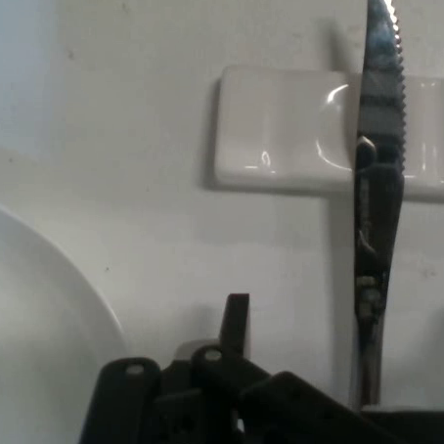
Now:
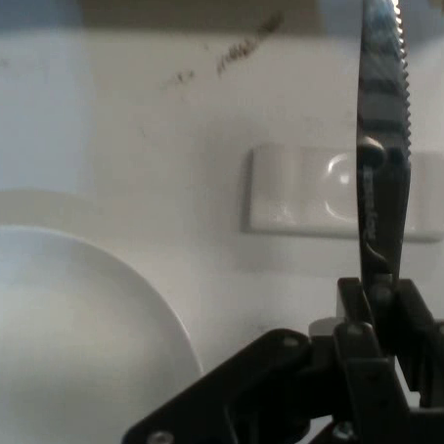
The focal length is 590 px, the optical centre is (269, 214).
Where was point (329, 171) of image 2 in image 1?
[324, 103]
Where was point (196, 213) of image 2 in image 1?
[143, 163]
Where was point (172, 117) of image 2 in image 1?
[109, 31]
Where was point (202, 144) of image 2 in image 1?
[151, 68]
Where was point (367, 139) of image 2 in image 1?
moved
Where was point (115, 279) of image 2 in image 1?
[27, 252]
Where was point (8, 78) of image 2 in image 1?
out of view
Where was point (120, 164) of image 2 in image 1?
[39, 96]
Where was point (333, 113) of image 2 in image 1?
[332, 26]
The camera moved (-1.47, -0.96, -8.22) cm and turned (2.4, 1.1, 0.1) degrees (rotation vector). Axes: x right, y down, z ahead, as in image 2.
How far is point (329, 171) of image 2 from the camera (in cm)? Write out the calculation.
Match in image 1: (324, 103)
Lens distortion: small
With the camera's turn undone = (324, 103) rotated by (-2.4, -1.1, -0.1) degrees = (312, 128)
Shift in y = 128 - 171 = -43 px
Pixels from centre = 128 - 214 = -86 px
Depth = (focal length * move down - pixels from centre * move ahead) / shift = (590 * (-0.96) - (-86) * (-8.22)) / (-43) = (-566.4 - 706.92) / (-43) = -1273.32 / (-43) = 29.6 cm
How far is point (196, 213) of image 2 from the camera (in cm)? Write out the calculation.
Match in image 1: (143, 163)
Lens distortion: small
With the camera's turn undone = (143, 163) rotated by (-2.4, -1.1, -0.1) degrees = (131, 188)
Shift in x = 131 - 196 = -65 px
Pixels from centre = 131 - 269 = -138 px
Depth = (focal length * move right - pixels from centre * move ahead) / shift = (590 * (-1.47) - (-138) * (-8.22)) / (-65) = (-867.3 - 1134.36) / (-65) = -2001.66 / (-65) = 30.8 cm
